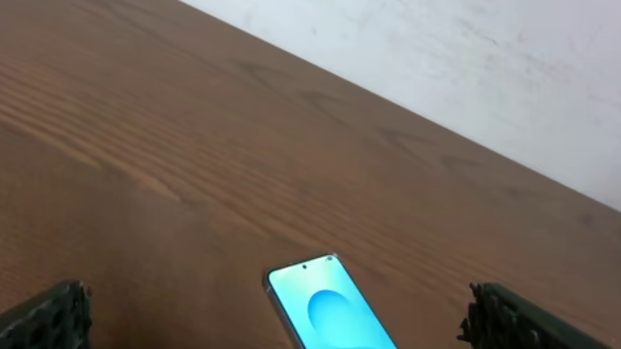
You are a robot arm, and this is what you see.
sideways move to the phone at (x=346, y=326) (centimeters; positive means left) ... -5
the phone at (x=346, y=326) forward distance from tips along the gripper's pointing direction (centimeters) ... 13
